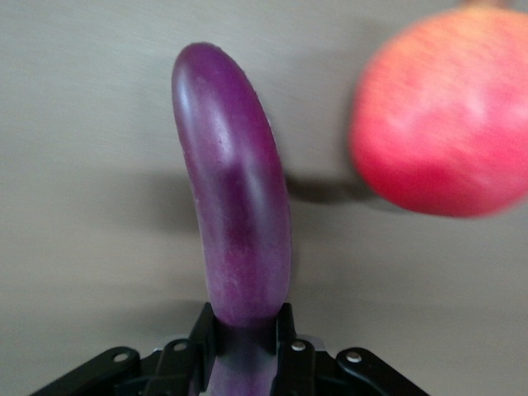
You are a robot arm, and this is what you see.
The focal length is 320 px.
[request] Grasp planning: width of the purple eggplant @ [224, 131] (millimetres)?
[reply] ~33 millimetres
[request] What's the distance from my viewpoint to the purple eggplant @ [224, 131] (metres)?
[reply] ~0.102 metres
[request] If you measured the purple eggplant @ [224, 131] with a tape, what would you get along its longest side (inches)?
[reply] ~4.2 inches
